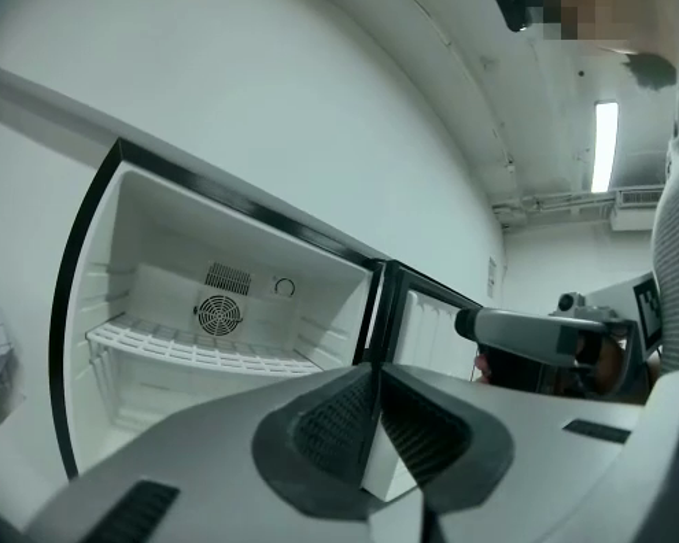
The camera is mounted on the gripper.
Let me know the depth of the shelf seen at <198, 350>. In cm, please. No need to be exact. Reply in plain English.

The distance between the lens and the shelf seen at <198, 350> is 29 cm.

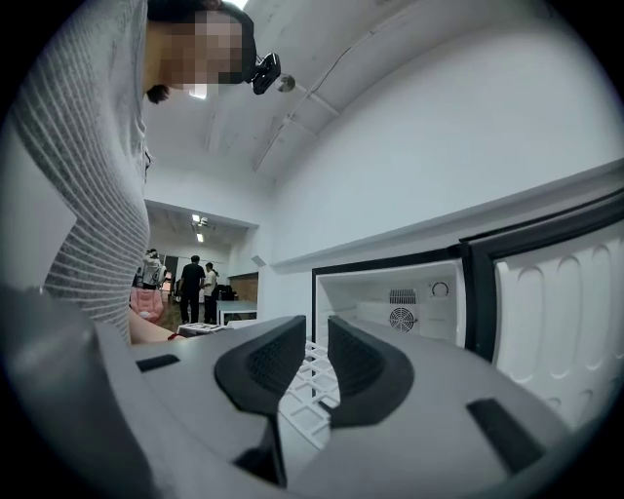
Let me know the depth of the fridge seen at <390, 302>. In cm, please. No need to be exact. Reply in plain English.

The distance between the lens and the fridge seen at <390, 302> is 46 cm.

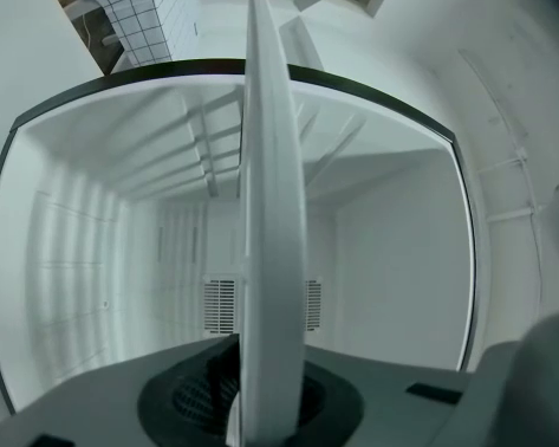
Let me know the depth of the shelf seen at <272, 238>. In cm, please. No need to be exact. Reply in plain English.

The distance between the lens and the shelf seen at <272, 238> is 5 cm.

